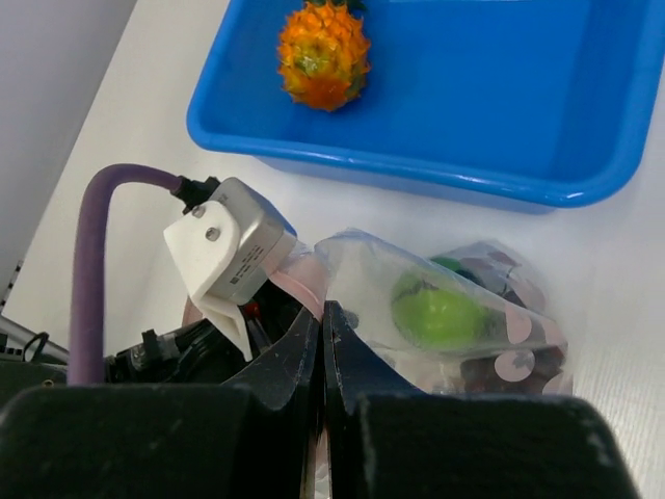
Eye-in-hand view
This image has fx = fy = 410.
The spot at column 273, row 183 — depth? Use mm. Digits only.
512
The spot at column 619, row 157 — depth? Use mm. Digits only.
265
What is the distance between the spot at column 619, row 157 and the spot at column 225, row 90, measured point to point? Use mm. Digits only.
364
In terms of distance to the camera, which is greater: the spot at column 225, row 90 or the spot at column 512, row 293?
spot at column 225, row 90
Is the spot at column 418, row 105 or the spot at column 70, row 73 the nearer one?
spot at column 418, row 105
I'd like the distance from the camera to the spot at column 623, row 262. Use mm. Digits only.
357
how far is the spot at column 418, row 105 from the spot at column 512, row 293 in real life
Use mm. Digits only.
239
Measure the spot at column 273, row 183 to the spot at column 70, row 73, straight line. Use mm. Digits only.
493
